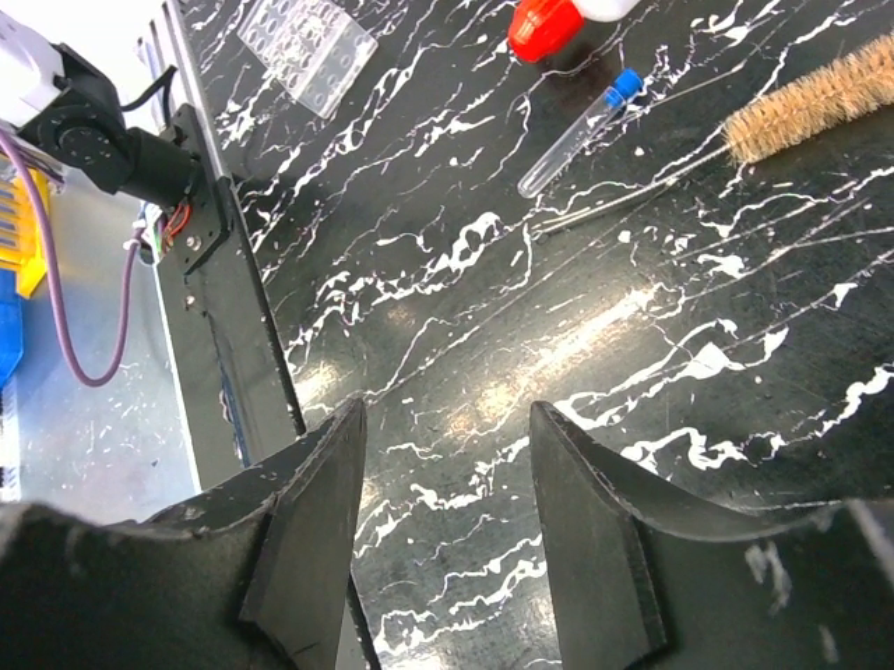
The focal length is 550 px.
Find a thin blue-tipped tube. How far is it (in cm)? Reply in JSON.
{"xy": [580, 133], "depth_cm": 31.9}
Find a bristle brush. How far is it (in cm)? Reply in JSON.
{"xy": [810, 105], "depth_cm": 23.7}
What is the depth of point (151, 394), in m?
0.52
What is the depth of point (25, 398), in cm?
69.8
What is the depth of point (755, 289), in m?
0.25
